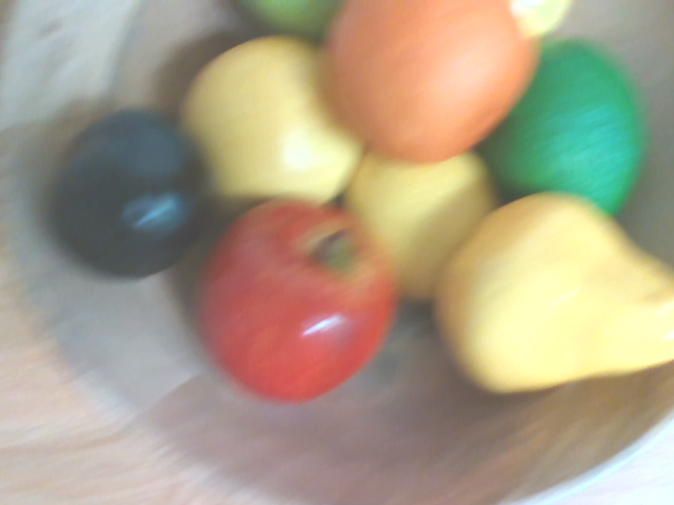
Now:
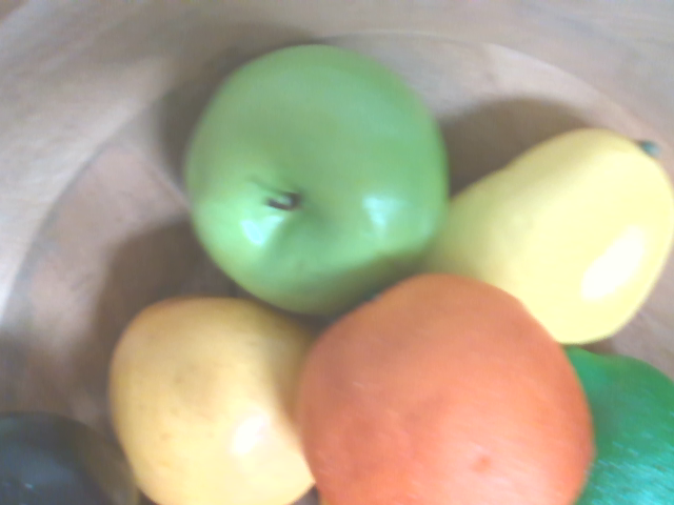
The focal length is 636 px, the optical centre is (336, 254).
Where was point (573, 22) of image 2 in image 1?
out of view
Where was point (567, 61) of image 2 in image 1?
out of view
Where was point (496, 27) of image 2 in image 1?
out of view
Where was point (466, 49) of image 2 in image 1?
out of view
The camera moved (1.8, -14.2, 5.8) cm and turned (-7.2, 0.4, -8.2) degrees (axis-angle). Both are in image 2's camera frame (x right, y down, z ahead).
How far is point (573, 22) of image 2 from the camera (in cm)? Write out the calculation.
In image 1: out of view, so can't triangulate
Depth ≈ 20.1 cm
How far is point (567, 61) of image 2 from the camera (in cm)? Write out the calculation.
In image 1: out of view, so can't triangulate
Depth ≈ 20.7 cm
